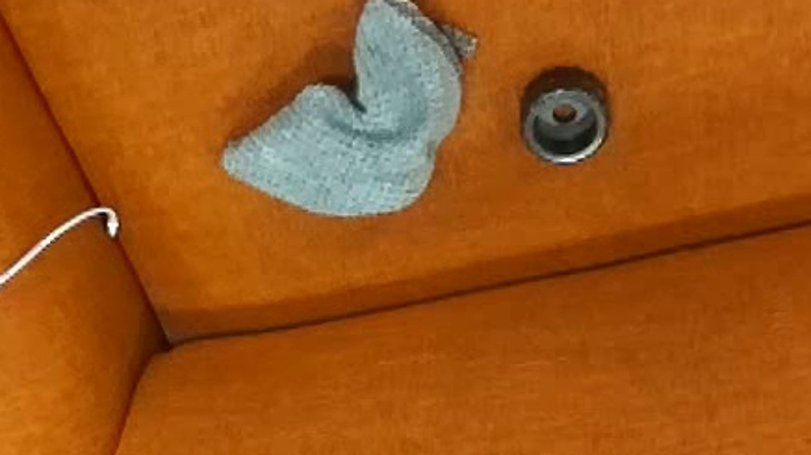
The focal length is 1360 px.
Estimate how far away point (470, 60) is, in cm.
95.0
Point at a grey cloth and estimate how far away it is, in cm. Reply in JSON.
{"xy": [340, 151], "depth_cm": 92.9}
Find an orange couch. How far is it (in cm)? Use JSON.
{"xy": [539, 416], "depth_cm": 92.8}
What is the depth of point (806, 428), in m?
0.85
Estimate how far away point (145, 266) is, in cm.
112.8
